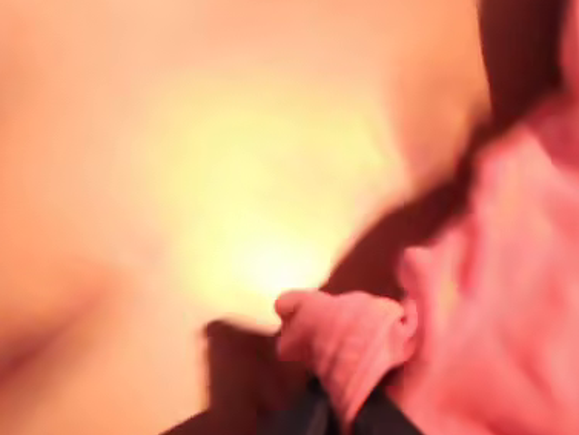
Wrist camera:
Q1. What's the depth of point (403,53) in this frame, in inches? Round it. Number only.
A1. 7

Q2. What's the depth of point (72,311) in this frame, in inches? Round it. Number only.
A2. 6

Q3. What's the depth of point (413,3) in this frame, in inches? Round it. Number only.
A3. 7

